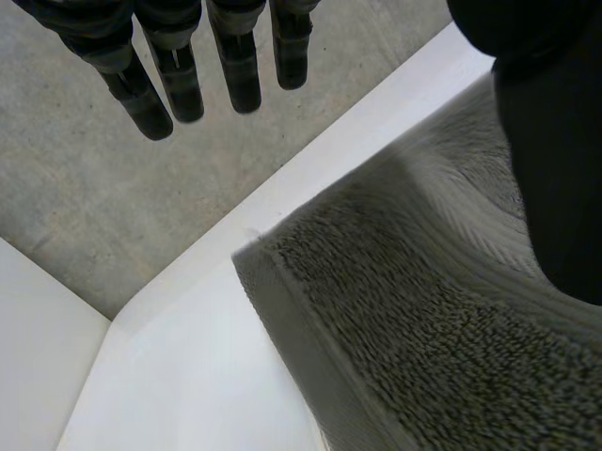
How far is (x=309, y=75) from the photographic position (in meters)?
0.52

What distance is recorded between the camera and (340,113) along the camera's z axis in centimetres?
54.0

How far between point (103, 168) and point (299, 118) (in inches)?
10.72

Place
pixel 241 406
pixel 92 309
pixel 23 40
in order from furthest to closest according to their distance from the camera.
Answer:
pixel 92 309 > pixel 23 40 > pixel 241 406

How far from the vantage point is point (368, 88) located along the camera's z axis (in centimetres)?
54.0

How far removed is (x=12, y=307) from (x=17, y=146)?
0.649ft

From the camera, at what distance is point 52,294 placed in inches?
18.37

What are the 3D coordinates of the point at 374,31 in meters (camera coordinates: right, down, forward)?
(0.104, -0.281, 0.521)

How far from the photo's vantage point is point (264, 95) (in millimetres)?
509

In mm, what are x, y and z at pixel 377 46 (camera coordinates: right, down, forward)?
(109, -263, 529)

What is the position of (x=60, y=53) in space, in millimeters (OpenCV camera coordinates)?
(-287, -210, 436)

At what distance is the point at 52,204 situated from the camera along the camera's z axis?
0.48 m

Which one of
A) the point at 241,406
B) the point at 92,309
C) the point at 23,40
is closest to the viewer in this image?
the point at 241,406

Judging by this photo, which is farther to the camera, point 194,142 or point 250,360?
point 194,142

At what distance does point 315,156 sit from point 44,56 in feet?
1.12

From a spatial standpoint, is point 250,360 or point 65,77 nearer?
point 250,360

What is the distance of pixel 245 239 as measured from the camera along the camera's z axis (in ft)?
1.27

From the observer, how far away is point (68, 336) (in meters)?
0.43

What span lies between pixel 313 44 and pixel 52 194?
15.75 inches

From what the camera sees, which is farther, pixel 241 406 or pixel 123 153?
pixel 123 153

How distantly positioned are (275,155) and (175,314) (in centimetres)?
27.3

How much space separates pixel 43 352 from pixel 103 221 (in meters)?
0.18

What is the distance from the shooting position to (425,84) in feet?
1.35
